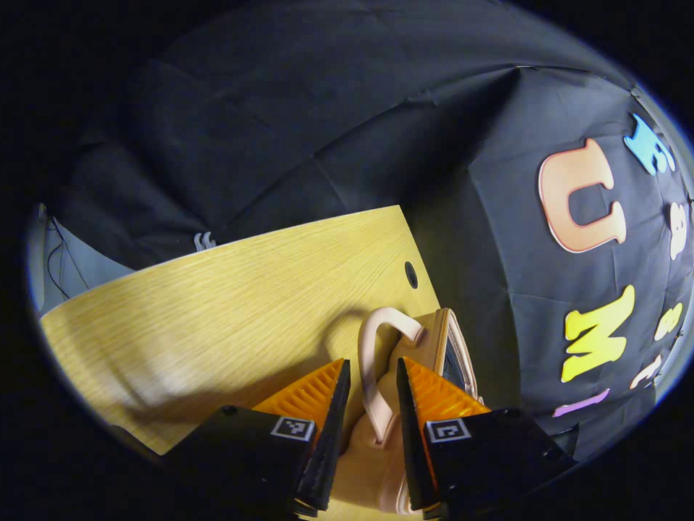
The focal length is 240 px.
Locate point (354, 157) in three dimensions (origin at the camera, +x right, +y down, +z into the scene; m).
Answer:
(0.009, -0.243, 0.435)

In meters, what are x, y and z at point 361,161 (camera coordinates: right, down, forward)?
(0.025, -0.235, 0.441)

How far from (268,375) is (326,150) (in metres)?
0.455

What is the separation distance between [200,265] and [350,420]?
0.502ft

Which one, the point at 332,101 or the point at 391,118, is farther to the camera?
the point at 391,118

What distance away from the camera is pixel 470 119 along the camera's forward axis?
1.074ft

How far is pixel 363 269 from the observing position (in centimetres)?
22.8

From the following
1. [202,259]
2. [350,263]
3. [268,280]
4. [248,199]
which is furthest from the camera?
[248,199]

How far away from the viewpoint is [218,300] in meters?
0.094

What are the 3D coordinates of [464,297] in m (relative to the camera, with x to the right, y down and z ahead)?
(0.262, 0.096, 0.461)

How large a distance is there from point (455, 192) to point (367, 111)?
0.248 meters

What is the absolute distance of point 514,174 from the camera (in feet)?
1.104

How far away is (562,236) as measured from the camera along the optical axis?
325 millimetres

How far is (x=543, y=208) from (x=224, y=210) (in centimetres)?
72.2

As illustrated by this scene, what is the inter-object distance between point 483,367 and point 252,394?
64.0 centimetres

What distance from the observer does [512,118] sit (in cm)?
28.9

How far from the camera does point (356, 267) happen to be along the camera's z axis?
0.216 meters

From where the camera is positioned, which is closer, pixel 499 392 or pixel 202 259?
pixel 202 259

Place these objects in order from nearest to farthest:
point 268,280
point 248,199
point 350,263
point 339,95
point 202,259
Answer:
point 202,259, point 268,280, point 350,263, point 339,95, point 248,199

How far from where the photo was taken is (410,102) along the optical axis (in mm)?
316

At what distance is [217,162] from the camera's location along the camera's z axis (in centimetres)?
36.5

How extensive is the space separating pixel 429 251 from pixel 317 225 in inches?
13.87
